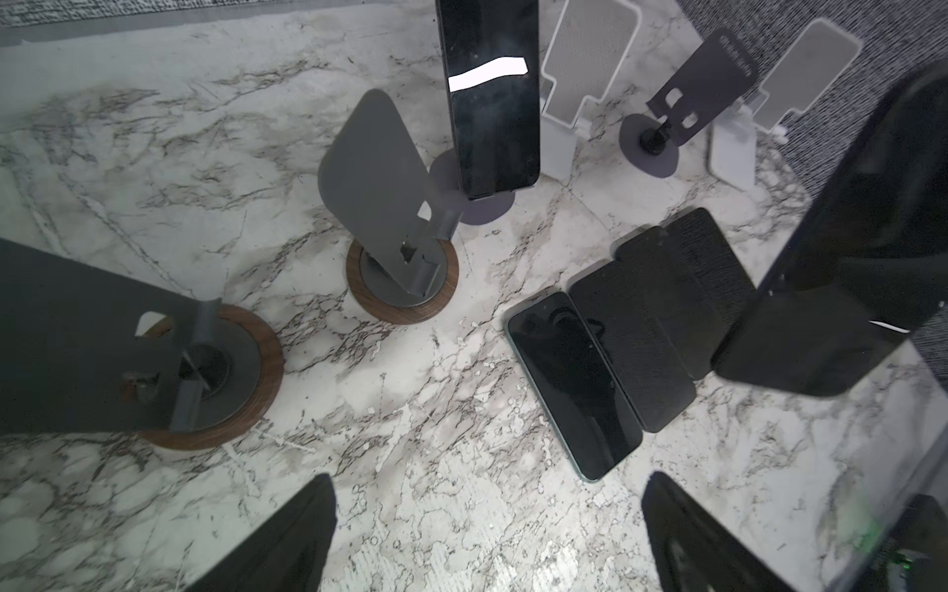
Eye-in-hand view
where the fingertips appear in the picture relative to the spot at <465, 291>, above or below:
below
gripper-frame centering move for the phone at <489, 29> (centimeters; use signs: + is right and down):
0.4, -14.2
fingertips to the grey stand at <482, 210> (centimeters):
26.6
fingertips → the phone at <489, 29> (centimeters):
25.6
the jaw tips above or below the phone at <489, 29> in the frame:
below
